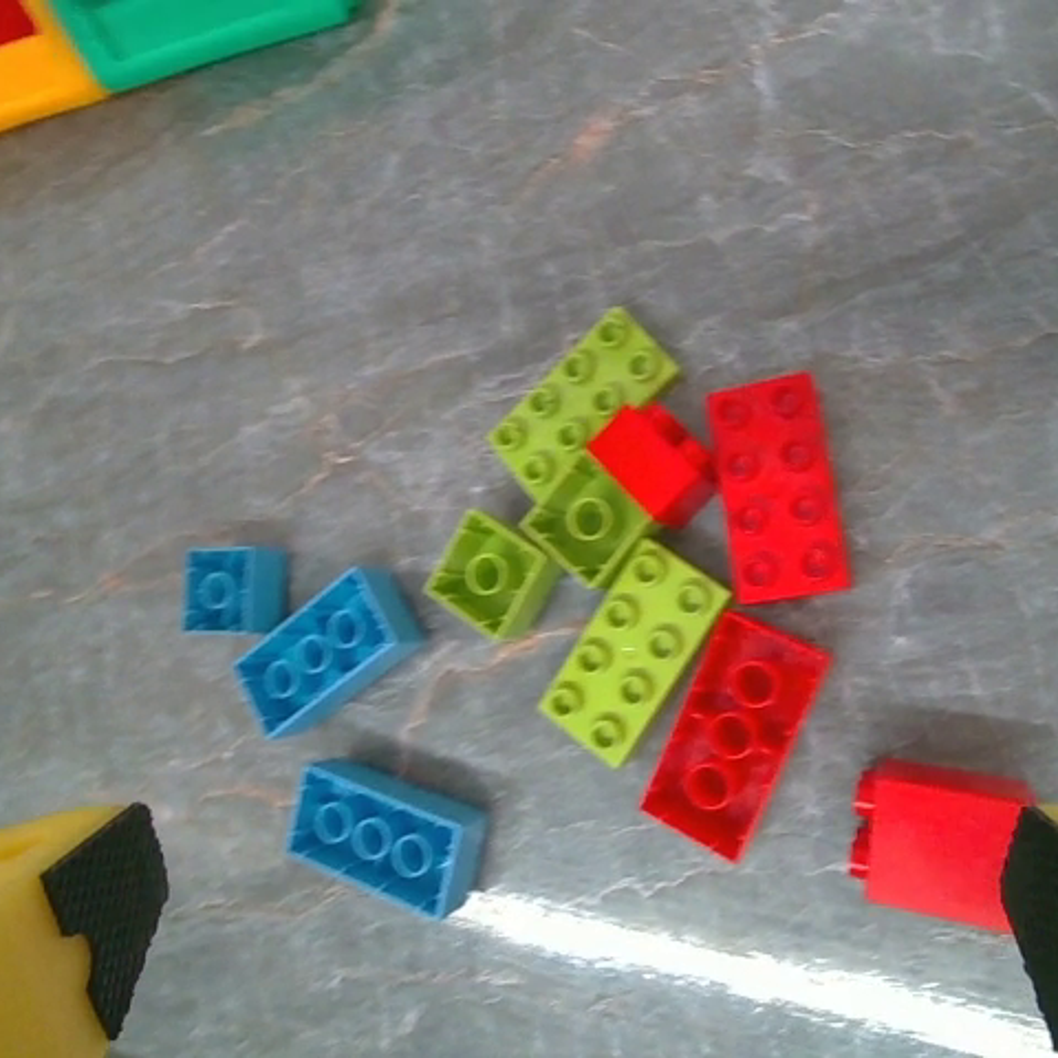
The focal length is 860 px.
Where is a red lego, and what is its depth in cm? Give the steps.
Pixel: (752, 693)
Edges: (681, 713), (786, 759)
Size in pixels = sqrt((786 - 681)^2 + (759 - 713)^2) = 115 px
True size: about 3.2 cm
Depth = focal length * true size / size in pixels = 860 * 3.2 / 115 = 23.9 cm
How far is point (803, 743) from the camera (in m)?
0.257
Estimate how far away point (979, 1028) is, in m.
0.232
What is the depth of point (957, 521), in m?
0.247
